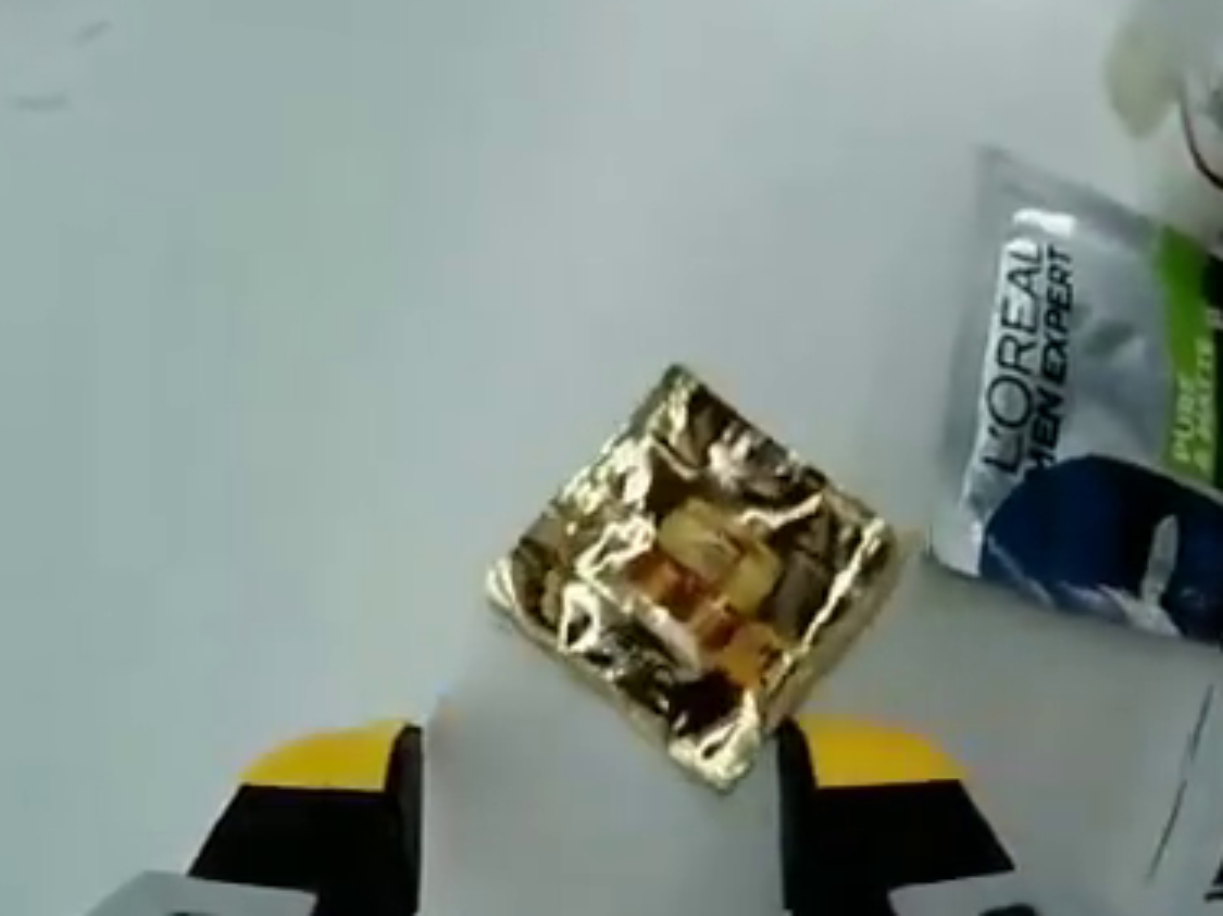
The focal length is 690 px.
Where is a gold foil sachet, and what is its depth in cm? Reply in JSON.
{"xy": [699, 614], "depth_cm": 13.0}
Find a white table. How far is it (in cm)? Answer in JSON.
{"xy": [220, 190], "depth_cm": 17.6}
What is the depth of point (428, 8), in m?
0.191
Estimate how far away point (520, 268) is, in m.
0.157
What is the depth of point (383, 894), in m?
0.066
